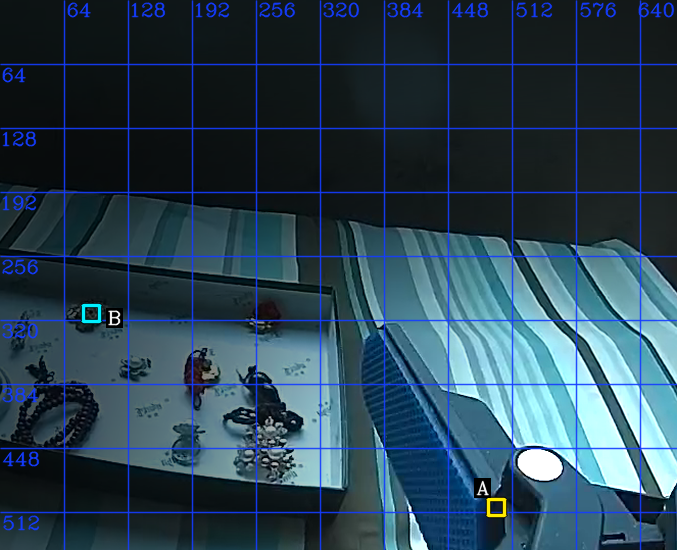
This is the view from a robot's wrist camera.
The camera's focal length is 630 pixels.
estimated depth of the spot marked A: 3 in
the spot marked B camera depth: 19 in
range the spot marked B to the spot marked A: 18 in
